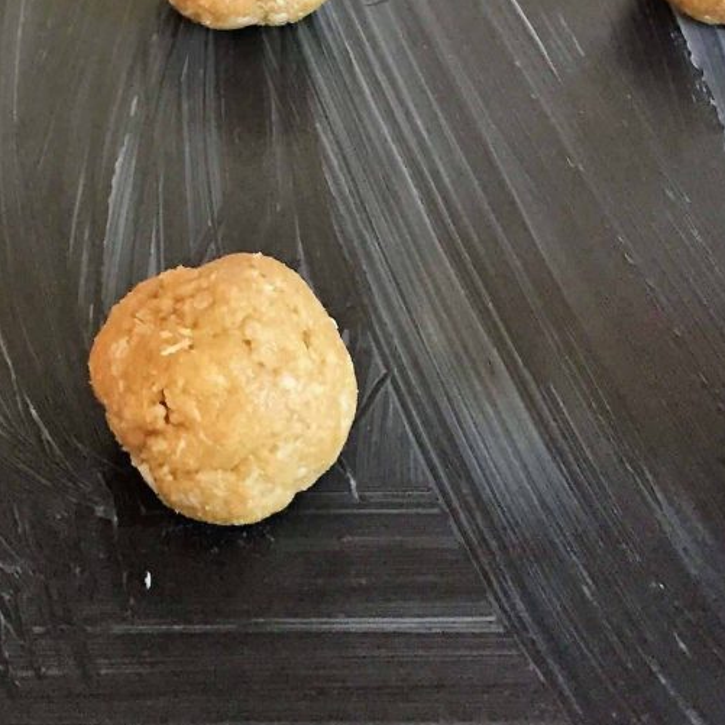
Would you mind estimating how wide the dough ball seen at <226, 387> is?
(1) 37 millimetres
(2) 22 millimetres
(1) 37 millimetres
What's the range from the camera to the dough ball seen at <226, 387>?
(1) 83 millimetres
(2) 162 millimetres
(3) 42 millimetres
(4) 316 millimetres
(4) 316 millimetres
